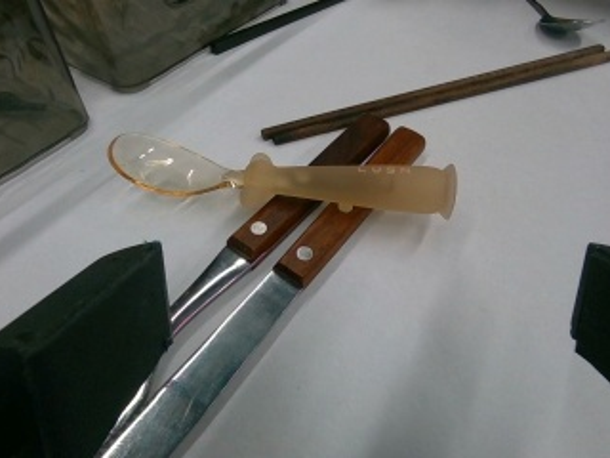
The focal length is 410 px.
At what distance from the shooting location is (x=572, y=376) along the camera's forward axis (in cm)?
13.0

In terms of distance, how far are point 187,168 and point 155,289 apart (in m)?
0.09

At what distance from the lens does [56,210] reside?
0.17m

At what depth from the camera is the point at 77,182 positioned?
175mm

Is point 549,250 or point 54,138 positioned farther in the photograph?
point 54,138

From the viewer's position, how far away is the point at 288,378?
12.8 cm

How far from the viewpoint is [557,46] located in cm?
27.4

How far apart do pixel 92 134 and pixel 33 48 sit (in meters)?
0.04

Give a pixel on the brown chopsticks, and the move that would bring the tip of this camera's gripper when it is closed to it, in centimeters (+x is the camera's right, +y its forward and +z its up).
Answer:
(445, 90), offset (5.9, 11.1, 8.3)

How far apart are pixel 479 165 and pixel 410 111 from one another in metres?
0.05

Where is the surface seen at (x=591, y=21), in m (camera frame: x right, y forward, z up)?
(0.212, 0.289, 0.153)

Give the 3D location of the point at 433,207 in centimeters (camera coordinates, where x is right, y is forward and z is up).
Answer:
(4.7, 14.7, 0.8)

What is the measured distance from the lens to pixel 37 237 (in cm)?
15.8

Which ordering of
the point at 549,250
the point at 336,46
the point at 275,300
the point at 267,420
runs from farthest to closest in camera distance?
1. the point at 336,46
2. the point at 549,250
3. the point at 275,300
4. the point at 267,420

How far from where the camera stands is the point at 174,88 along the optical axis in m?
0.22

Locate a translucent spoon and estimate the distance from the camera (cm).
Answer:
[311,182], 15.4 cm

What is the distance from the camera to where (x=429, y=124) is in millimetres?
211

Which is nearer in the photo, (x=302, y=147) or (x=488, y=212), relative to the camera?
(x=488, y=212)

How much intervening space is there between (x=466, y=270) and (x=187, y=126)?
5.57 inches
